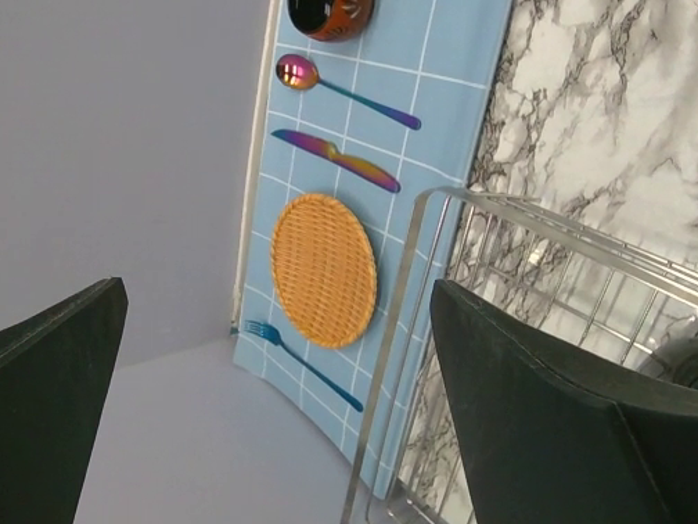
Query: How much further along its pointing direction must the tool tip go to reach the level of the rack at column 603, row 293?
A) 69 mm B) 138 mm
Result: B) 138 mm
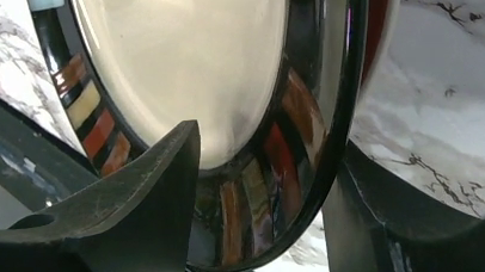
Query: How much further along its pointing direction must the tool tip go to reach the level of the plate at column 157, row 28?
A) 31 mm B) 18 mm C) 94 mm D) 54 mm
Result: D) 54 mm
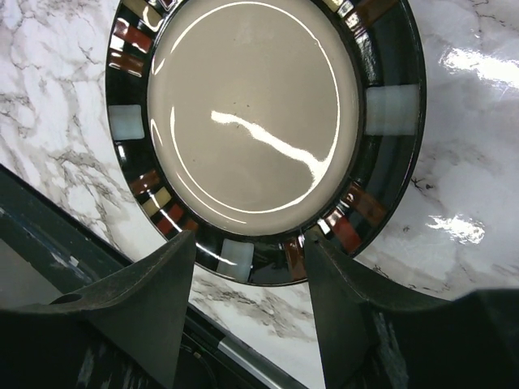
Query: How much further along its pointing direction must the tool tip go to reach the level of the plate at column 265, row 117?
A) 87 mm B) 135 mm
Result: A) 87 mm
